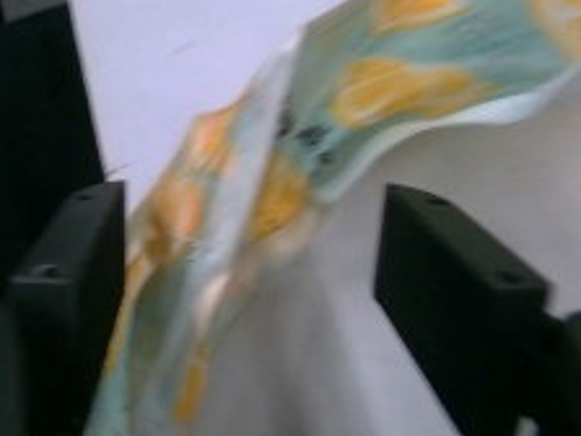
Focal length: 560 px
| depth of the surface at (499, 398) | 7.7 centimetres |
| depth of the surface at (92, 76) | 16.3 centimetres |
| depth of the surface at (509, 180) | 14.6 centimetres |
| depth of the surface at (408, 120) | 13.3 centimetres |
